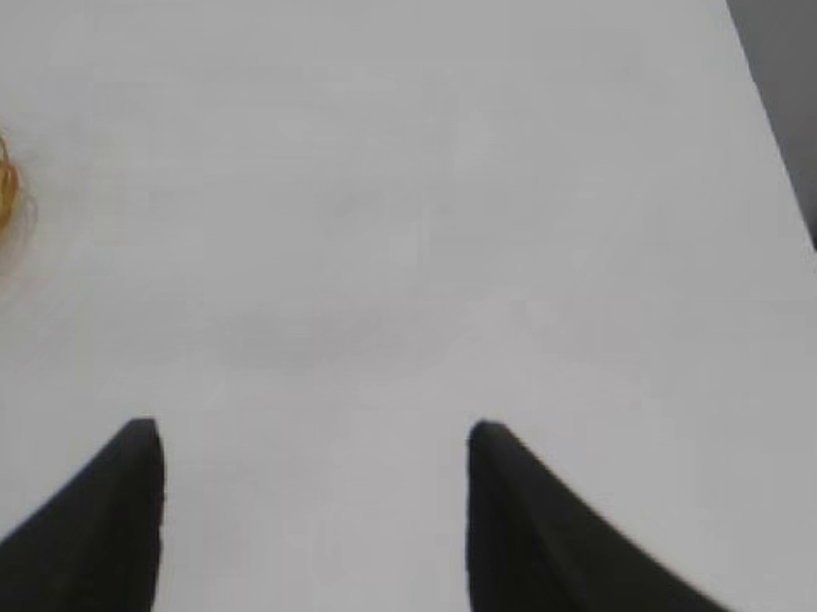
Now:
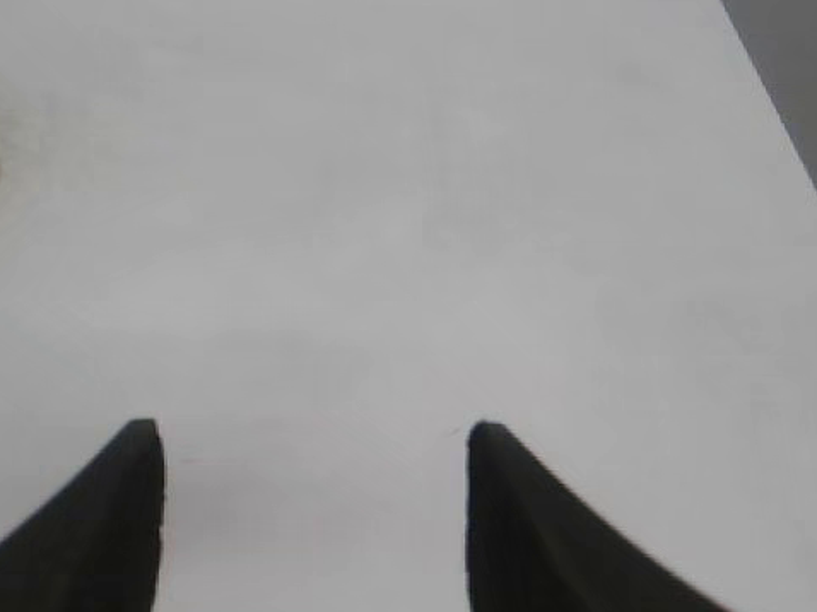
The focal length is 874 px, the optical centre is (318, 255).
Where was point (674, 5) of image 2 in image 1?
out of view
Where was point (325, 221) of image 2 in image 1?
[328, 253]
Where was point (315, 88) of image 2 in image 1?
[317, 108]
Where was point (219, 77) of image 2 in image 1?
[228, 102]
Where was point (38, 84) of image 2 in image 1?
[62, 120]
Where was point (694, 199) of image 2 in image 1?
[669, 212]
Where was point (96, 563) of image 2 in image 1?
on the gripper
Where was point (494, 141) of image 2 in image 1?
[485, 158]
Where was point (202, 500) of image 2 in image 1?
[228, 527]
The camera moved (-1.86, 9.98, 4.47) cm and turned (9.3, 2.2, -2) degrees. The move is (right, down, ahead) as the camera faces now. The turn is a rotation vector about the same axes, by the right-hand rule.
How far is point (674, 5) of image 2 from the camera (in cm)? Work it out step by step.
Match in image 1: out of view, so can't triangulate
Depth ≈ 62.0 cm
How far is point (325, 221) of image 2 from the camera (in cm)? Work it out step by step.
Match in image 1: (328, 253)
Lens distortion: small
Corrected for the turn = (328, 253) rotated by (-9.3, -2.2, 2) degrees = (292, 396)
Disparity in y = 396 - 221 = 175 px
Pixels from centre = 396 - 255 = 141 px
Depth = (focal length · move down - pixels from centre · move ahead) / disparity = (874 · 9.98 - 141 · 4.47) / 175 = (8722.52 - 630.27) / 175 = 8092.25 / 175 = 46.2 cm
